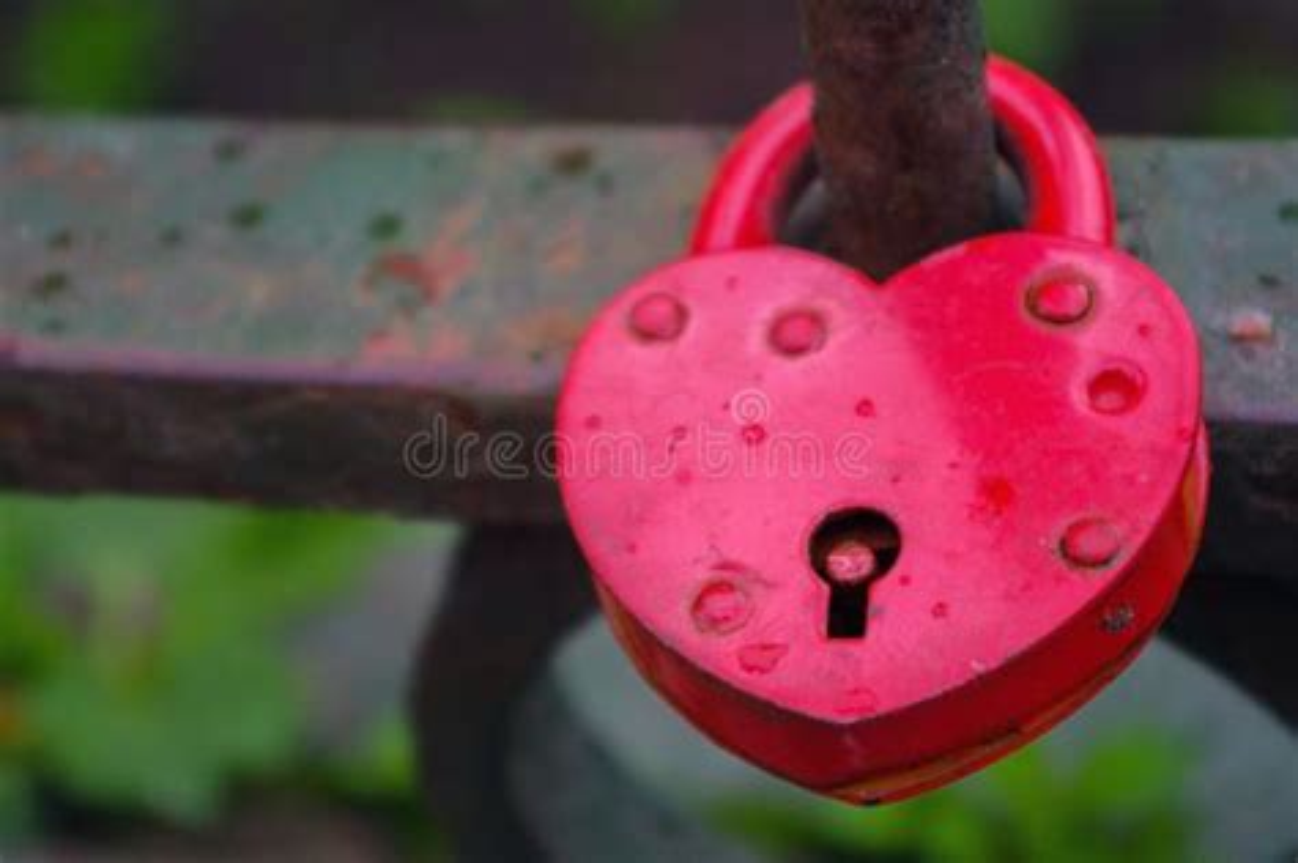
camera depth of the red heart shaped padlock at x=888, y=494	375mm
camera depth of the padlock shackle at x=1020, y=124	417mm
camera depth of the keyhole at x=853, y=565	371mm
the keyhole at x=853, y=565 width estimate	8mm
the red heart shaped padlock at x=888, y=494 width estimate	67mm
the keyhole at x=853, y=565 real-world length	14mm
